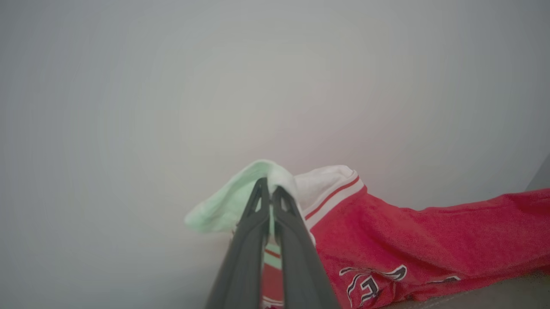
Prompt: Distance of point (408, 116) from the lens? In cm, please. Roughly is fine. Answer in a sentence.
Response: In camera coordinates, point (408, 116) has a depth of 33 centimeters.

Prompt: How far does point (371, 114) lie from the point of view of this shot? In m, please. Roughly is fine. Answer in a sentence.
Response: Point (371, 114) lies at roughly 0.32 meters from the camera.

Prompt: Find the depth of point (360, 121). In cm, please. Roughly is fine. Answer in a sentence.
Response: The estimated depth of point (360, 121) from the camera is 32 centimeters.

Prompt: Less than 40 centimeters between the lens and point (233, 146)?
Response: yes

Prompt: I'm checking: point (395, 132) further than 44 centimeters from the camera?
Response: no

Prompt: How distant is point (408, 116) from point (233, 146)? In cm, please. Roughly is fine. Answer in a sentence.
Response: The segment joining point (233, 146) and point (408, 116) has a length of 28 centimeters.

